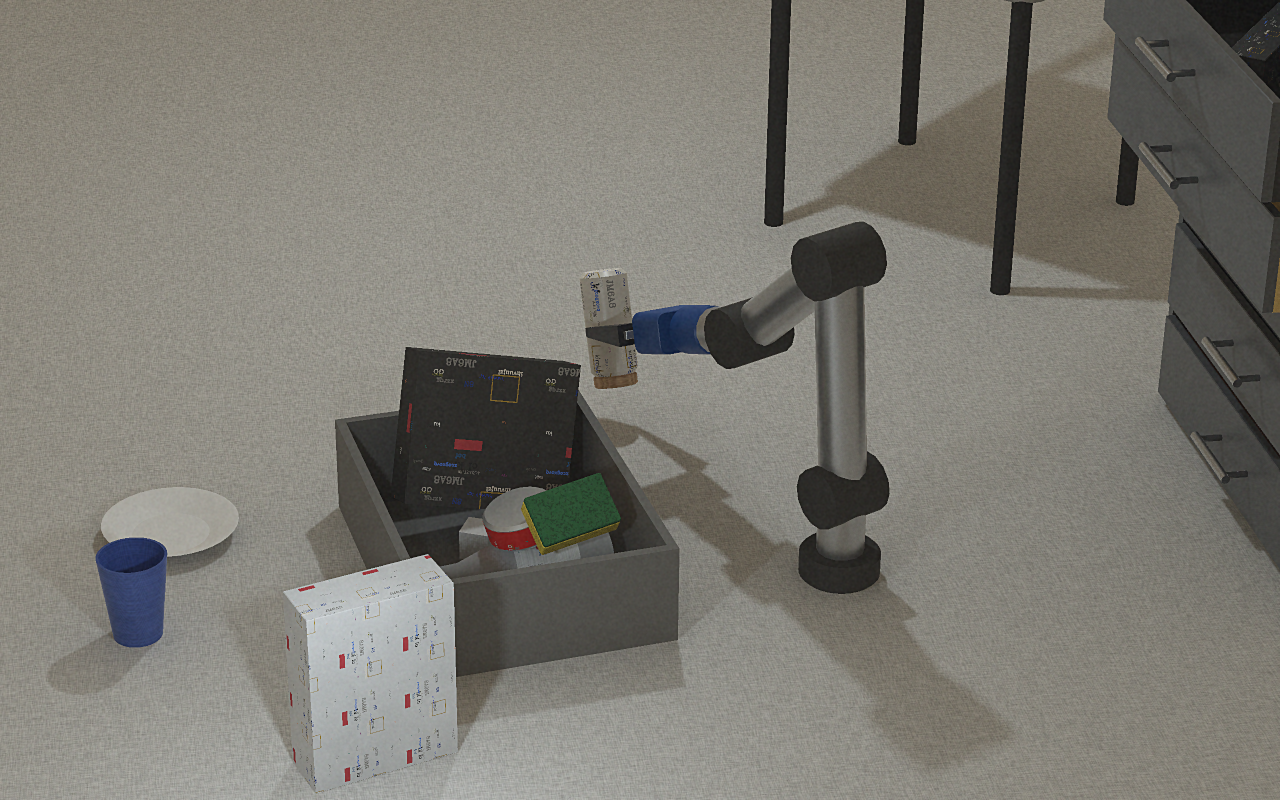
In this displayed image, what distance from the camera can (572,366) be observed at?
3.375m

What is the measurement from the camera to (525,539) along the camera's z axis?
10.558 feet

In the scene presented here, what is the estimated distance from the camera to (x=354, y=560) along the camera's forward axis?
3.342 meters

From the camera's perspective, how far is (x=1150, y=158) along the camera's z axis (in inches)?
127.76

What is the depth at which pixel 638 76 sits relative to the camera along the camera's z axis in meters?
4.693

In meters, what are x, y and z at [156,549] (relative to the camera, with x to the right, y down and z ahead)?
(-0.539, 0.167, 3.176)

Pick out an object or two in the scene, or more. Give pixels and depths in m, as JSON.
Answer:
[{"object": "plate", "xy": [173, 519], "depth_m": 3.413}, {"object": "jar", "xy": [605, 312], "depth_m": 3.565}]

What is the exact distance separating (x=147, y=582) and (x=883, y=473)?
83.8cm

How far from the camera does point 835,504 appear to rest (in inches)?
126.90

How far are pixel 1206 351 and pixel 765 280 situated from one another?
73.7 cm

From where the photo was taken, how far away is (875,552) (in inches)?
129.99

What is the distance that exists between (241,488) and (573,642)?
55.5cm

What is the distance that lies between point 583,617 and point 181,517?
0.568 metres

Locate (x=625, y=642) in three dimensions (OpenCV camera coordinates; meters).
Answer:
(-0.016, 0.270, 3.177)

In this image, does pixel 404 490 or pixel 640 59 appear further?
pixel 640 59

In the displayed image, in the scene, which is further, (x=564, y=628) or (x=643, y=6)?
(x=643, y=6)

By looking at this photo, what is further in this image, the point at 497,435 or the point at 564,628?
the point at 497,435

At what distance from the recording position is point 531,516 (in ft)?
10.446
